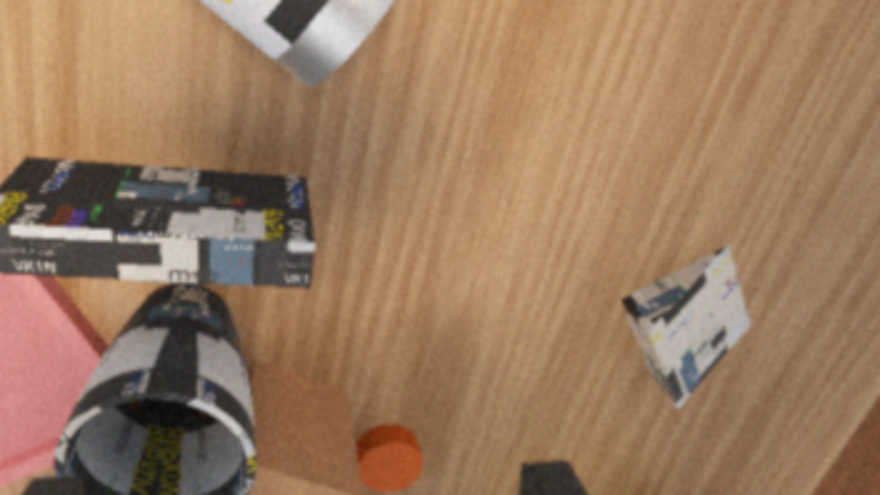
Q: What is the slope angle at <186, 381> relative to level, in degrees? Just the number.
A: 88
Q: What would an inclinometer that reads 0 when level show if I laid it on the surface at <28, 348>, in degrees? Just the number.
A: 0
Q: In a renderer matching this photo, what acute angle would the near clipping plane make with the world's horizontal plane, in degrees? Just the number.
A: 29
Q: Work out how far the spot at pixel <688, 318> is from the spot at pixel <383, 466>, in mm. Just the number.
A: 174
